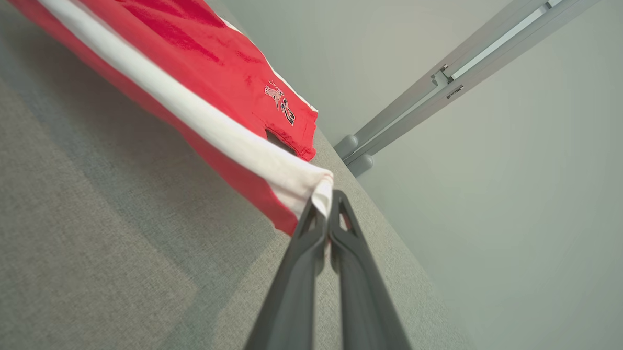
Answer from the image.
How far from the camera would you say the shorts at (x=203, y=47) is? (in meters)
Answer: 0.293 meters
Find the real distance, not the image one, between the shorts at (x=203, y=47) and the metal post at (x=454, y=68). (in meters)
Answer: 0.441 meters
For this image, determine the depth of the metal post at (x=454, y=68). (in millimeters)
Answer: 484 millimeters
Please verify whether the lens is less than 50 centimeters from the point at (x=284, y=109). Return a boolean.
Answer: True
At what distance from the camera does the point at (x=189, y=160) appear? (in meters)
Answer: 0.250 meters
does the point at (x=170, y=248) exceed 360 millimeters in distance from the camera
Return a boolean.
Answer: False
